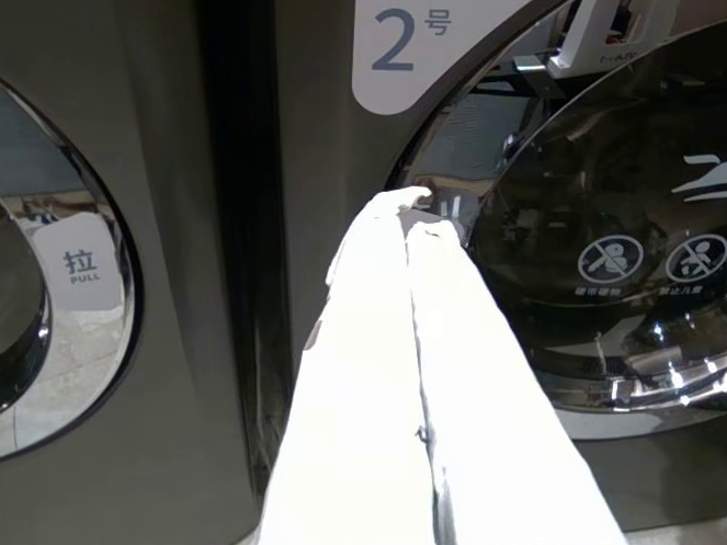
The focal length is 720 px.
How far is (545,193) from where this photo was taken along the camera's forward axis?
1.818ft

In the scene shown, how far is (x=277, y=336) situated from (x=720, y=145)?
0.427 metres

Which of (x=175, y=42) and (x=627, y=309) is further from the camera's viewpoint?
(x=627, y=309)

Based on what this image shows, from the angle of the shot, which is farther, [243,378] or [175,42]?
[243,378]

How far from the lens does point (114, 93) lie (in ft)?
1.502

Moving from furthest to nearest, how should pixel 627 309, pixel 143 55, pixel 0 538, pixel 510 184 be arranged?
pixel 0 538, pixel 627 309, pixel 510 184, pixel 143 55

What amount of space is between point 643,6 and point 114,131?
0.351 m

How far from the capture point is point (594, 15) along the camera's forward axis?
17.38 inches

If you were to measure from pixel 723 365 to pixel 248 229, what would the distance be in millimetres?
500

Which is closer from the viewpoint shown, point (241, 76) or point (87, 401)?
point (241, 76)

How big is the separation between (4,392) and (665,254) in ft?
2.001

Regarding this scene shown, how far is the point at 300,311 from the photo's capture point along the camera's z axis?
65.2 centimetres

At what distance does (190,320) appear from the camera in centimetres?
63.7

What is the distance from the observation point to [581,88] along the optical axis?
1.590 feet

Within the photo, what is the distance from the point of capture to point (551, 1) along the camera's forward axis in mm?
430

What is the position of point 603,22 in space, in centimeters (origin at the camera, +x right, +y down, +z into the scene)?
(14.9, -15.6, 44.7)

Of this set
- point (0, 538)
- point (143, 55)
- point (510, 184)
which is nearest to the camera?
point (143, 55)

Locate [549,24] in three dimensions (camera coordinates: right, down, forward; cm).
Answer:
(11.5, -15.3, 44.3)

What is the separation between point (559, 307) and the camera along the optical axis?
657 millimetres

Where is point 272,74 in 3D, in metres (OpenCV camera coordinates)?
(-0.065, -0.139, 0.494)

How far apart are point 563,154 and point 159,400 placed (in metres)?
0.451

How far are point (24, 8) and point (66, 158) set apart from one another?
11.1 cm

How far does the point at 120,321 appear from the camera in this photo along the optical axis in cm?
60.7
